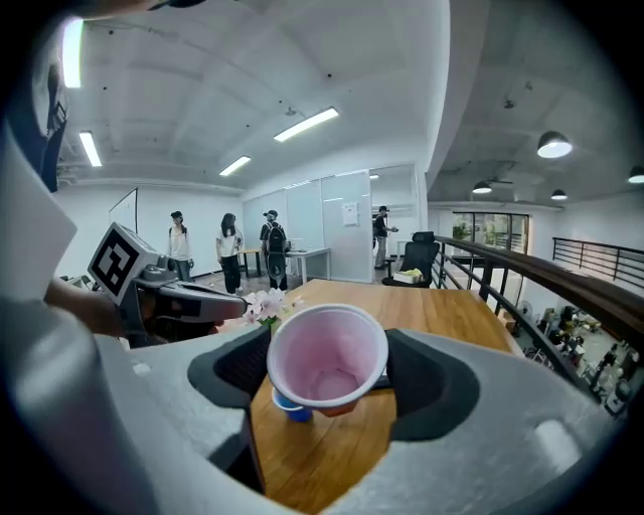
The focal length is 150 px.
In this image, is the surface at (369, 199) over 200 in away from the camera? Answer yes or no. No
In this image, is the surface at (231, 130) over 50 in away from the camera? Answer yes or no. Yes
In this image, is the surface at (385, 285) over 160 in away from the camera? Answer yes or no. No
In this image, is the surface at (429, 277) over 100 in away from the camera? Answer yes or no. No
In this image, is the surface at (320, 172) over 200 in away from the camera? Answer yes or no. No
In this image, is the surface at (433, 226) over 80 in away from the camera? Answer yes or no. Yes
